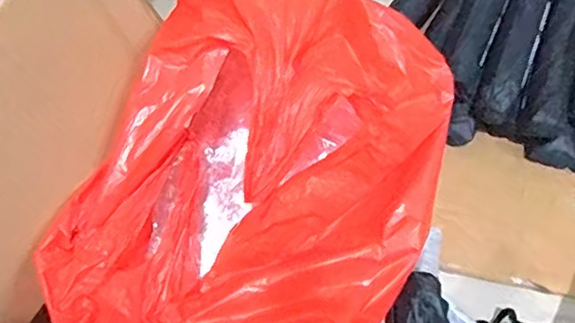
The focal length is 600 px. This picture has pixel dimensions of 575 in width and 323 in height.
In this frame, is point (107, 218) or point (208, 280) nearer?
point (107, 218)

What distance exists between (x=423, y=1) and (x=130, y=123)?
1.631 ft

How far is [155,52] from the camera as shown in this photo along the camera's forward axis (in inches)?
24.52

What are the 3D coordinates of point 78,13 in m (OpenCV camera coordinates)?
(-0.194, -0.137, 0.547)

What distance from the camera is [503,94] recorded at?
2.552 ft

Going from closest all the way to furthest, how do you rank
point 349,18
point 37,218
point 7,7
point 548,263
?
point 7,7
point 37,218
point 349,18
point 548,263

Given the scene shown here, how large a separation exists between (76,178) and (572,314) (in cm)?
62.1

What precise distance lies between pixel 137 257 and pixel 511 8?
0.59 meters

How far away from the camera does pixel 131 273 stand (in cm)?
65.7

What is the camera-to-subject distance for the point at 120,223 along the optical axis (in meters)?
0.61

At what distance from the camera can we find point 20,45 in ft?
1.66

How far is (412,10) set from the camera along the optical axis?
35.37 inches

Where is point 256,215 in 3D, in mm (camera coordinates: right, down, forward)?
(-34, 60, 651)

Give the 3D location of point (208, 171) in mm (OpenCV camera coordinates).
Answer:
(-107, 14, 799)

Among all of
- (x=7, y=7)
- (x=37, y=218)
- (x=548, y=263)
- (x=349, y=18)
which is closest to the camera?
(x=7, y=7)

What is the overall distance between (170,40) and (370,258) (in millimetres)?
316

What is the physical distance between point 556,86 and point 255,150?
41.9 cm

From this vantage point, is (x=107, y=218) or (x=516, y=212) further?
(x=516, y=212)

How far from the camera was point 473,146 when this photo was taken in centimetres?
84.7

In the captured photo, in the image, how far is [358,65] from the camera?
673 mm

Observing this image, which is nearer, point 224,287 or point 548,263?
point 224,287

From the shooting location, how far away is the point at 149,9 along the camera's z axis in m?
0.63

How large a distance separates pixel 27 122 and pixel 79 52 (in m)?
0.08
